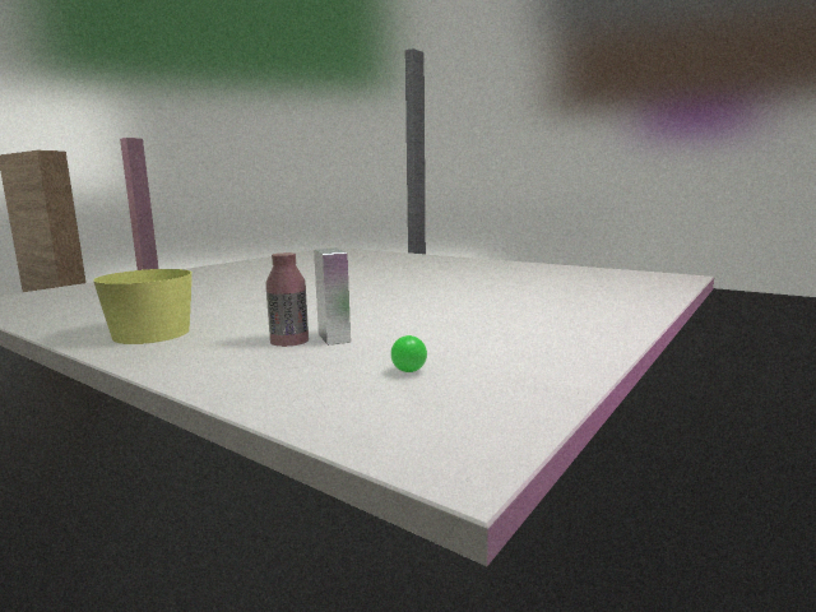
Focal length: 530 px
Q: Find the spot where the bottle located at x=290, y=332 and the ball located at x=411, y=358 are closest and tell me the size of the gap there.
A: Around 155 mm
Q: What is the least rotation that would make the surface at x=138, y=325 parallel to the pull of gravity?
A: Around 9 deg
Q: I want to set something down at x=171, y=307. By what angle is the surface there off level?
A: Around 82 deg
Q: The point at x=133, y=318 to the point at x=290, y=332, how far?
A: Around 205 mm
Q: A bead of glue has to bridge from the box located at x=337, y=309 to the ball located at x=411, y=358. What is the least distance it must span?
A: Around 114 mm
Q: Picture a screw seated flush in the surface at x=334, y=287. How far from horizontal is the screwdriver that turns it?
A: Around 0 deg
